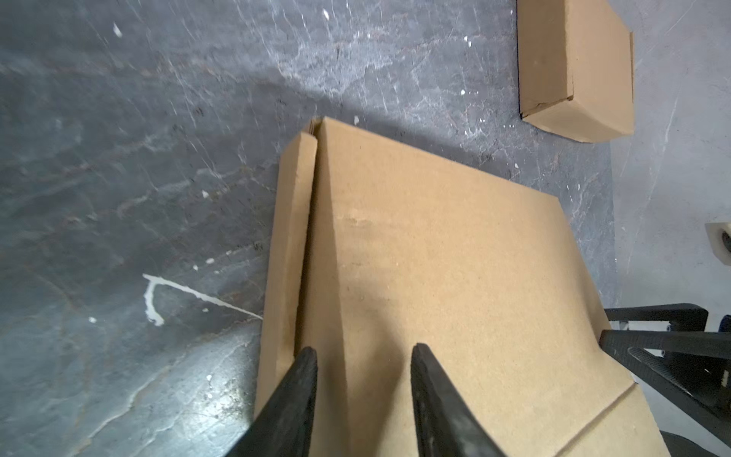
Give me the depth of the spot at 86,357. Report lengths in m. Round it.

Approximately 0.12 meters.

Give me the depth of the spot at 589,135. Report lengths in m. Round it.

Approximately 0.40 meters.

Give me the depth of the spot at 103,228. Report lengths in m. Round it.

Approximately 0.12 meters.

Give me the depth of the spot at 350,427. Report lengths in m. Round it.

Approximately 0.08 meters.

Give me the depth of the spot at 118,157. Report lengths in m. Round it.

Approximately 0.12 meters.

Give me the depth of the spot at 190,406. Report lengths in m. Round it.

Approximately 0.14 meters.

